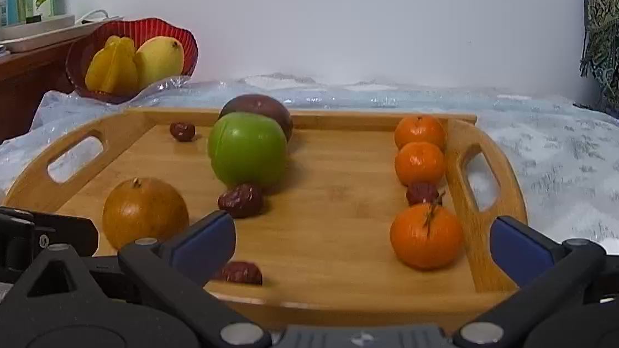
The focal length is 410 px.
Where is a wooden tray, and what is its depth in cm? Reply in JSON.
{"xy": [320, 248], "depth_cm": 23.5}
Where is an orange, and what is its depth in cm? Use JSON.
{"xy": [425, 233], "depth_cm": 20.8}
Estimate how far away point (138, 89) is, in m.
0.51
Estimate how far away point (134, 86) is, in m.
0.51
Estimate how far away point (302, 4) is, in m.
0.74
